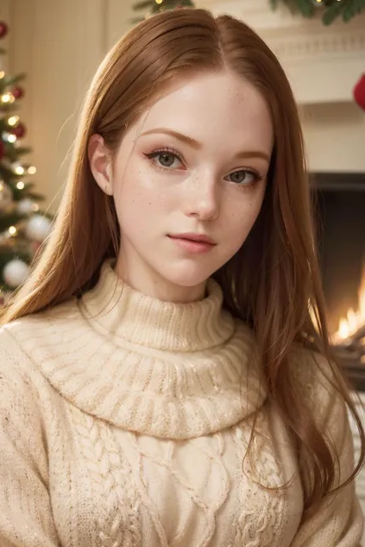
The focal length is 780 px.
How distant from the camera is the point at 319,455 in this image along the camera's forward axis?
1189 mm

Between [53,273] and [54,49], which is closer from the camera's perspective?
[53,273]

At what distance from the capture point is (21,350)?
43.2 inches

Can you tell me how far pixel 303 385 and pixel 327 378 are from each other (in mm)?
42

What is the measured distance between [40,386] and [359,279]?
1.79 m

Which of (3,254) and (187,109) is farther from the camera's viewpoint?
(3,254)

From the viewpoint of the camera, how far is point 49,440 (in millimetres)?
1053

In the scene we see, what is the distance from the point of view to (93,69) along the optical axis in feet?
10.1

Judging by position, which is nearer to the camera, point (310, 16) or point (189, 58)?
point (189, 58)

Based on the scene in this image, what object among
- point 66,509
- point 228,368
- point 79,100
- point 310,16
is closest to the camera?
point 66,509

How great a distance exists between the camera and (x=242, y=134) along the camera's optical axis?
42.3 inches

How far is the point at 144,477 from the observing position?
1.06m

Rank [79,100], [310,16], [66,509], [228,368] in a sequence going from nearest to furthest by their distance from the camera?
1. [66,509]
2. [228,368]
3. [310,16]
4. [79,100]

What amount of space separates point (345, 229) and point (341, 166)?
254 mm

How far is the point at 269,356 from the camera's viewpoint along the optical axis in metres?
1.26

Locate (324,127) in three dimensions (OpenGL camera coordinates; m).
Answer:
(0.47, 0.48, -2.56)

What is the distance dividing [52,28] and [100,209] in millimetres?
2135

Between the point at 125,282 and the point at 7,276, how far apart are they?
1.27 meters

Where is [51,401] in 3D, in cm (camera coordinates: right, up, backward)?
(-18, -18, -107)

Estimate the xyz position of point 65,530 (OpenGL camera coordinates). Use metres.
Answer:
(-0.15, -0.34, -1.03)

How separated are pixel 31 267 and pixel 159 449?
52cm

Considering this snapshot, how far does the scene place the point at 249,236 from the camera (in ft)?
4.40

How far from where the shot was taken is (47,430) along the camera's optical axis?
3.47ft
